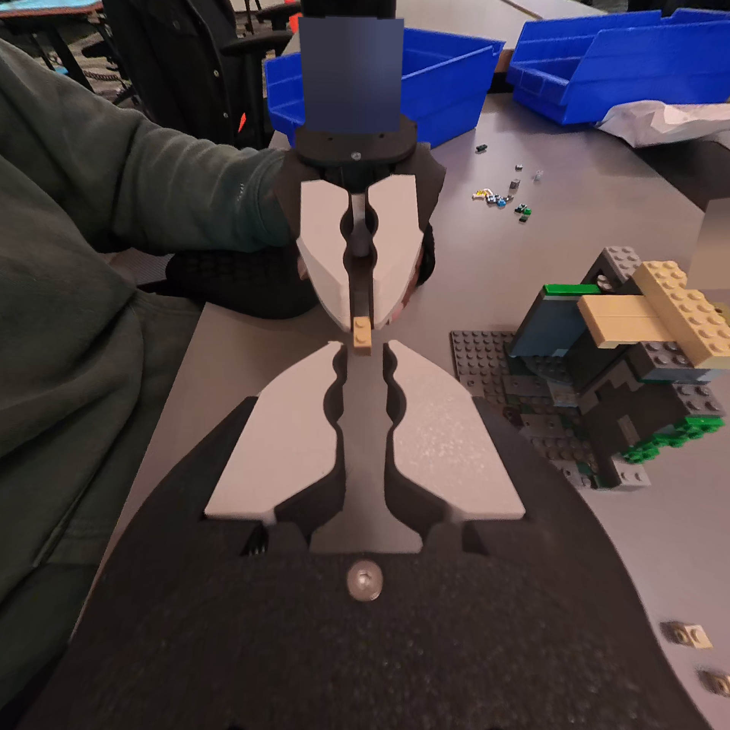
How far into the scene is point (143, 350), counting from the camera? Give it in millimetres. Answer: Its depth is about 246 millimetres.
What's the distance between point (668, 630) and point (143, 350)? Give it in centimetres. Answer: Estimated: 37.1 centimetres.
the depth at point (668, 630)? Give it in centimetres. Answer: 15.3 centimetres from the camera.
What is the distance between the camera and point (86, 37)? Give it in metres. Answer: Its depth is about 2.466 metres.
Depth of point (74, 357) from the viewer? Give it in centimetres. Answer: Roughly 19.9 centimetres.
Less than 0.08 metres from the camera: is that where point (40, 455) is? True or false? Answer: False.
